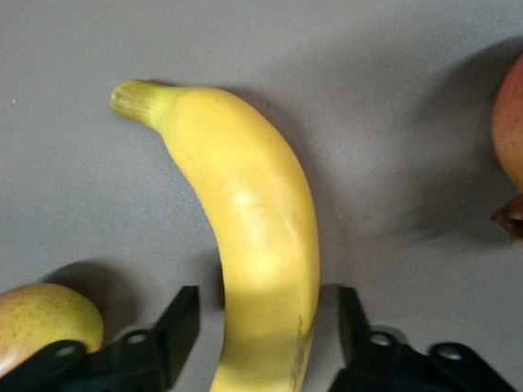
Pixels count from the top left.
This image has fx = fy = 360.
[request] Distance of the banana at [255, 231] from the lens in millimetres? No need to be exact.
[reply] 121
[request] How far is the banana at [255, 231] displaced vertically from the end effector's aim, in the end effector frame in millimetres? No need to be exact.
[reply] up 48
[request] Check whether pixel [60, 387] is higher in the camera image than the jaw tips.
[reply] no
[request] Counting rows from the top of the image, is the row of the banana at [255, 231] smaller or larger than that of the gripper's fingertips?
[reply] smaller
